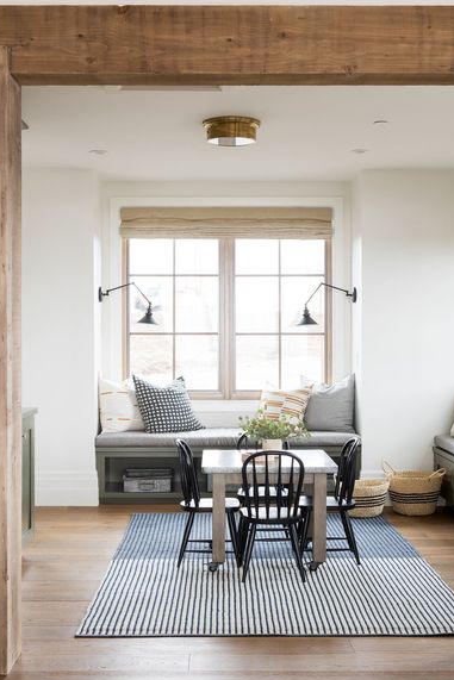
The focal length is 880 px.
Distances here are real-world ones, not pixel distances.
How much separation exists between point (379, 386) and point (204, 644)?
3.61 meters

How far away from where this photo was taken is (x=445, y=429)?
23.6 ft

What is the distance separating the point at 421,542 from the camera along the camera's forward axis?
5940 millimetres

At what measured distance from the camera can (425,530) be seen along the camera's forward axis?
6301 millimetres

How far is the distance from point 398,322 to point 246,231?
1.57 metres

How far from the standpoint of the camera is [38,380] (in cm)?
726

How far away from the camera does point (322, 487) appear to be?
5.13 m

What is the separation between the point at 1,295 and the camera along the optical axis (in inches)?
139

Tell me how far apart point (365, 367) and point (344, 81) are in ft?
12.5

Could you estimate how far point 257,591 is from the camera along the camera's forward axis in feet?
15.6

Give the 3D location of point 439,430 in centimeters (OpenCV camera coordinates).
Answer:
(173, 74, 718)

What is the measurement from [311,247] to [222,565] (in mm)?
3492

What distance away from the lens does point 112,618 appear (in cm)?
433

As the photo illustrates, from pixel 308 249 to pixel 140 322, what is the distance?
163cm

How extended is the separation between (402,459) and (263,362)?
4.96ft

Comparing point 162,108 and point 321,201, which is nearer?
point 162,108

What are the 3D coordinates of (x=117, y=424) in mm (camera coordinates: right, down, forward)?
(-907, 700, 7367)

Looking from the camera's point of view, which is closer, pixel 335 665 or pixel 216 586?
pixel 335 665

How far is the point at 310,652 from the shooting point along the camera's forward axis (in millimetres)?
3866

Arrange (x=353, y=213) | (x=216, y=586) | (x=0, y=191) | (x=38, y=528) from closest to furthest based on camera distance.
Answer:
(x=0, y=191) < (x=216, y=586) < (x=38, y=528) < (x=353, y=213)

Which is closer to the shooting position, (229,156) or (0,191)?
(0,191)

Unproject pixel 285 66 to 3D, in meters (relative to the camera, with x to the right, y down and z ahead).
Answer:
(0.24, -1.11, 3.54)

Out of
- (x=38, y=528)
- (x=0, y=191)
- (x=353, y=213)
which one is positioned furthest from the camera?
(x=353, y=213)
